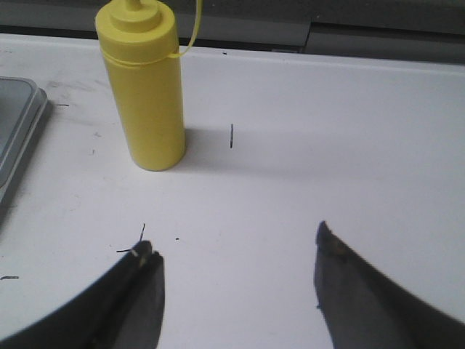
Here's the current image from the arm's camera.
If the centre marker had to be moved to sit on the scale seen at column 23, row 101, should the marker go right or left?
Left.
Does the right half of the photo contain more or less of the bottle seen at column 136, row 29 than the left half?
Less.
